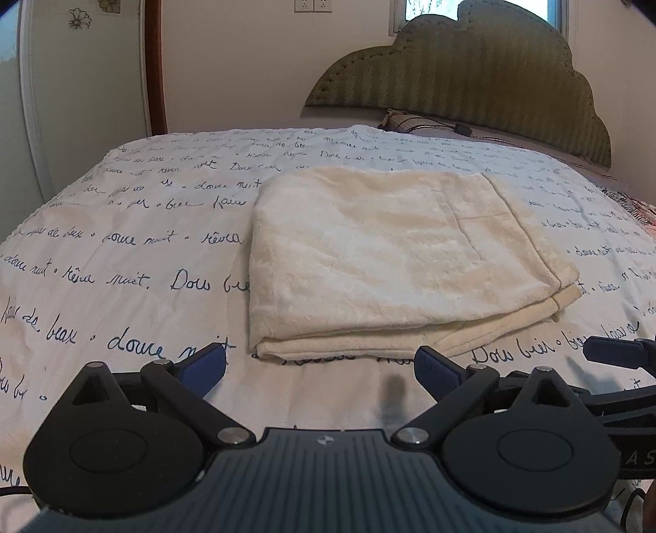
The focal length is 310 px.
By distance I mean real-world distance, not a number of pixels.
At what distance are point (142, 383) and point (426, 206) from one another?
0.274m

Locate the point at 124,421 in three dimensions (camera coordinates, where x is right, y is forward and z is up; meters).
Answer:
(-0.048, 0.056, -0.035)

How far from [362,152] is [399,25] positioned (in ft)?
3.827

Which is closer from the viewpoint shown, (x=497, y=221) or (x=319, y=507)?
(x=319, y=507)

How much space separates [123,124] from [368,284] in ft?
4.605

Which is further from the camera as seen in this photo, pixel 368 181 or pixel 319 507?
pixel 368 181

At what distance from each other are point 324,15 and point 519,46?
102.6 cm

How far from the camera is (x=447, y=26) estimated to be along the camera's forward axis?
3.340ft

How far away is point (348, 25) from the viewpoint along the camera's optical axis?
1092mm

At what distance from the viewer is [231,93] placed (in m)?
1.277

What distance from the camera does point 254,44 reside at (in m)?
1.129

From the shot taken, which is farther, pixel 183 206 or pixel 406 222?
pixel 183 206

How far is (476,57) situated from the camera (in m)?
1.100

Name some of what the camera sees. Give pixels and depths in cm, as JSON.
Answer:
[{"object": "pillow", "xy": [410, 121], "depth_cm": 114.7}, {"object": "cream plush pants", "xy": [390, 258], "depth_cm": 22.5}, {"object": "padded green headboard", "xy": [471, 69], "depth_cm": 114.7}, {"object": "white bedcover", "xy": [135, 245], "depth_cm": 26.6}]

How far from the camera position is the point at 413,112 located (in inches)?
52.63

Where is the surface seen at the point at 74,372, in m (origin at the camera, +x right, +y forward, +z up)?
(-0.176, 0.152, -0.067)

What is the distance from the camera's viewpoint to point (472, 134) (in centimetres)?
115.3

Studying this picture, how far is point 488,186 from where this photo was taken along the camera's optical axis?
0.992 feet
